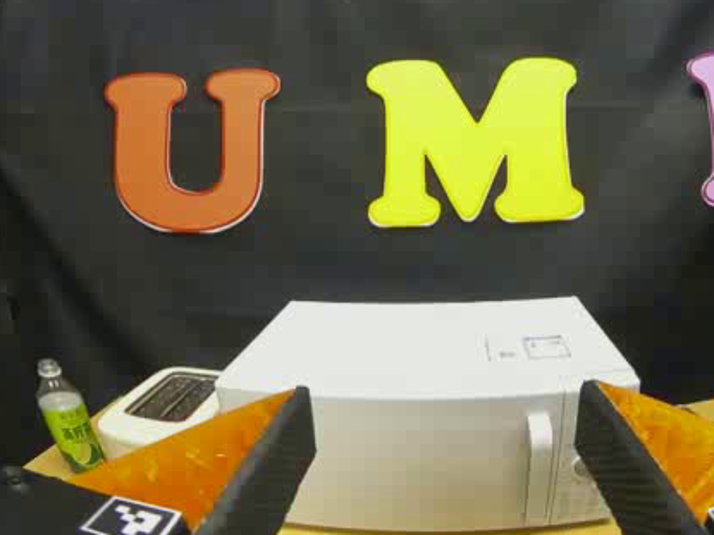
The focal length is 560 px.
From where the camera sits, does the white microwave oven at (427, 417) lie nearer than the small green-labelled bottle at (66, 417)? Reply YES or NO. YES.
From where the camera sits, does the white toaster at (160, 405) lie nearer than the spot at pixel (611, 71)? Reply YES or NO. YES.
How far away from the viewer does the spot at pixel (391, 221) sit? Use a full sentence. The camera's distance to the spot at pixel (391, 221) comes out to 84.1 centimeters.
Please tell me the depth of the spot at pixel (355, 276) as seen from the camera. Use a full sentence. From the lens, the spot at pixel (355, 276) is about 86.4 centimeters away.
How far is the white microwave oven at (427, 417) located from the white toaster at (160, 405)? Use a full sentence. In the real scene, the white microwave oven at (427, 417) and the white toaster at (160, 405) are separated by 30.9 centimeters, point to point.
